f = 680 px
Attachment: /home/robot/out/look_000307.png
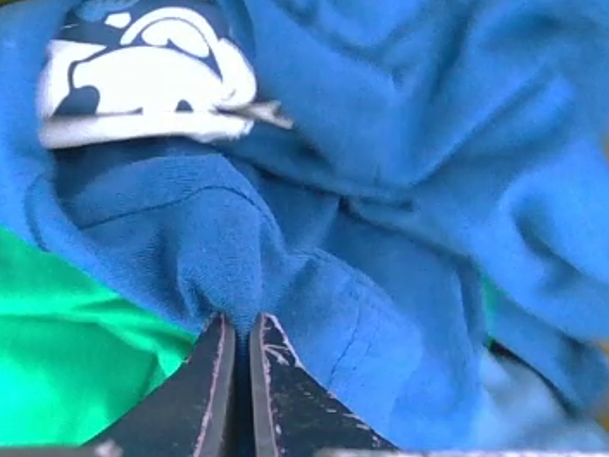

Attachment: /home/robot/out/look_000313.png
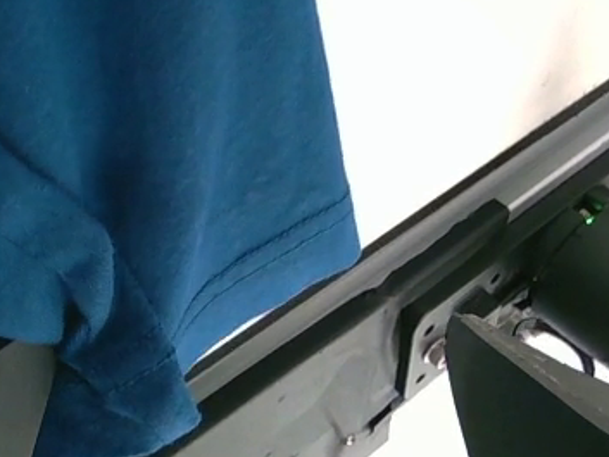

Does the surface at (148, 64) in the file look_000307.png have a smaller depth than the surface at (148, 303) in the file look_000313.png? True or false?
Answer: false
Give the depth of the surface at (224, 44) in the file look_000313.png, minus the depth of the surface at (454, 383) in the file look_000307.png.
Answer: -3.4 in
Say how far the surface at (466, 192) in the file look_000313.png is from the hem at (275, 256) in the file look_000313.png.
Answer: around 3.9 in
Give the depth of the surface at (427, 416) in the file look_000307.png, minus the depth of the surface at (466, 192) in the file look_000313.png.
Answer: -1.4 in
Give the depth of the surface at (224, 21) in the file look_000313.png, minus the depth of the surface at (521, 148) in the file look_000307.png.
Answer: -3.6 in
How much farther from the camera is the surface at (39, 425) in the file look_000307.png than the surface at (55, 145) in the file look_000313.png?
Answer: 2.4 in
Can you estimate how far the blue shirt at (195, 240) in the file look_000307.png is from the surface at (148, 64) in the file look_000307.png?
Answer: around 2.0 in
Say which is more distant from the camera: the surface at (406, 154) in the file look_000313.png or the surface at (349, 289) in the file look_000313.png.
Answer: the surface at (349, 289) in the file look_000313.png
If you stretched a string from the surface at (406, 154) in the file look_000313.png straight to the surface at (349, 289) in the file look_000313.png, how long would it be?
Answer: around 2.2 in
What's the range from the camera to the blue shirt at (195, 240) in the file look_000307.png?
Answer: around 6.1 in
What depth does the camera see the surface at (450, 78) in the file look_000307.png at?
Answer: around 8.0 in
